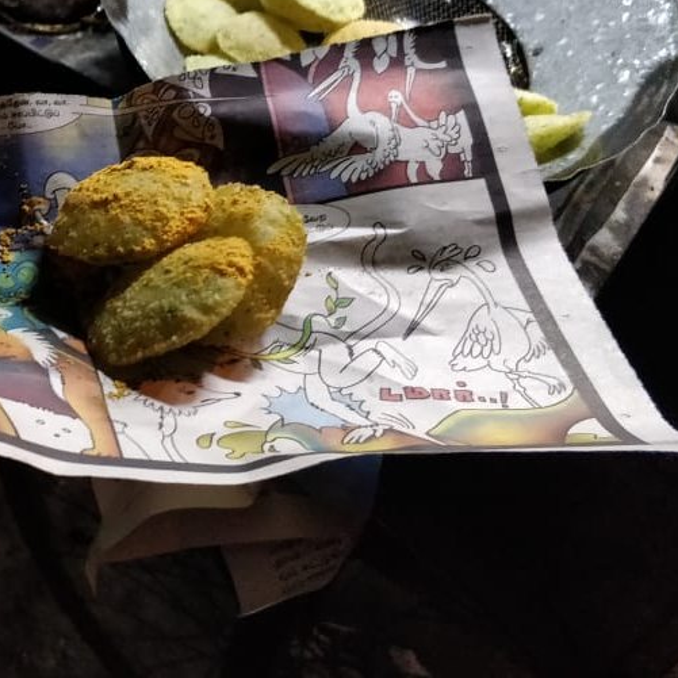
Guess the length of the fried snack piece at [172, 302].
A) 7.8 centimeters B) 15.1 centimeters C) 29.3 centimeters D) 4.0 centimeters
A

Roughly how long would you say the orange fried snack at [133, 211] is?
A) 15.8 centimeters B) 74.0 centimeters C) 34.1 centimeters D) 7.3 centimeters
D

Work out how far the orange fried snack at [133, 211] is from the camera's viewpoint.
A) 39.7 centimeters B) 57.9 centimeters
B

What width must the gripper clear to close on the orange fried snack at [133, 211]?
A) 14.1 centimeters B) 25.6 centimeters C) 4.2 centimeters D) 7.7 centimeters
C

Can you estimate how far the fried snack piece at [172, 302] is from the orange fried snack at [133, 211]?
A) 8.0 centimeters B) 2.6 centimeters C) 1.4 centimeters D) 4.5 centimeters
D

